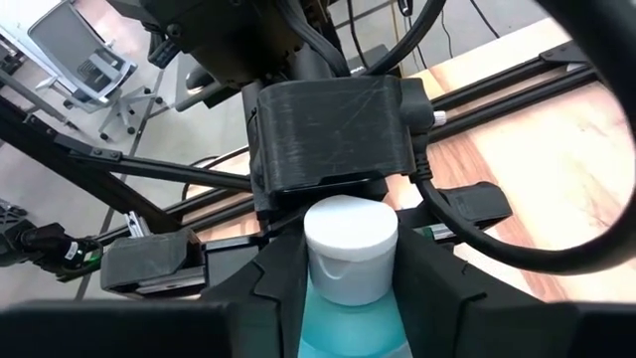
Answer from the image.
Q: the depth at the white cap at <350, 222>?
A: 3.7 inches
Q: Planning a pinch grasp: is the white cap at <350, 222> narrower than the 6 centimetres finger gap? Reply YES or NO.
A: YES
